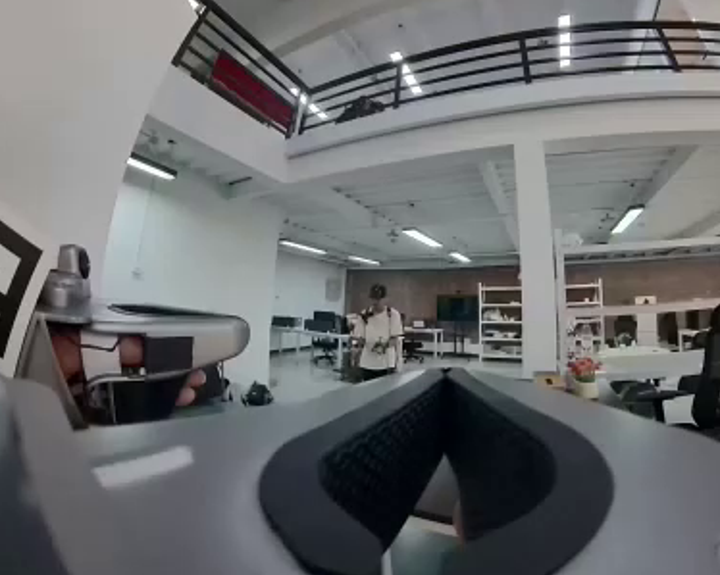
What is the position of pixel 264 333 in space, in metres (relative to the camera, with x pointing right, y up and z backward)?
(-1.383, -0.676, -4.393)

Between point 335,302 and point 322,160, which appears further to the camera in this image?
point 335,302

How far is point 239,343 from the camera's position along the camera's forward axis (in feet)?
0.626

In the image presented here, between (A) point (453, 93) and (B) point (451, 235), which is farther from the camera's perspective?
(B) point (451, 235)

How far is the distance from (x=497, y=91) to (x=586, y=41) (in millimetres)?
1094

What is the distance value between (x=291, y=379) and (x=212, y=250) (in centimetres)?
245.8

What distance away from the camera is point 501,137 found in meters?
1.638

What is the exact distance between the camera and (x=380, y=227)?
4396 mm

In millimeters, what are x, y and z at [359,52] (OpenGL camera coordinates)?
(-286, 4240, -4393)

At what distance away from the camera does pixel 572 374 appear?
104.4 cm

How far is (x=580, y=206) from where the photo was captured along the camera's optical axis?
294.6 cm

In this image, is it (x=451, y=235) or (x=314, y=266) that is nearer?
(x=451, y=235)

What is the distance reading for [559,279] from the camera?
4.861 feet

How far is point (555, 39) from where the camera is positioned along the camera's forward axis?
1600 mm

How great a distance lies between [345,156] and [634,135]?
2283mm

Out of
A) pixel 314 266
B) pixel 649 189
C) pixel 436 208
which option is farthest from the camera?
pixel 314 266

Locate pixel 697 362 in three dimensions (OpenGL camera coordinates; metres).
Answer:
(2.132, -0.649, -1.093)

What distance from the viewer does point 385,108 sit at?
249.2 centimetres

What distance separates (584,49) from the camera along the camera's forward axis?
145.9 cm

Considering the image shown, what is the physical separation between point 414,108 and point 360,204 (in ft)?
6.767

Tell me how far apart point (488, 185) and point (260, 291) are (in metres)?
3.377

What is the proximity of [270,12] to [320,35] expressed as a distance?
4.079ft

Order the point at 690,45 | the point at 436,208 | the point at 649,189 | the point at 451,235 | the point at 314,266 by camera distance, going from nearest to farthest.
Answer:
the point at 690,45
the point at 649,189
the point at 436,208
the point at 451,235
the point at 314,266
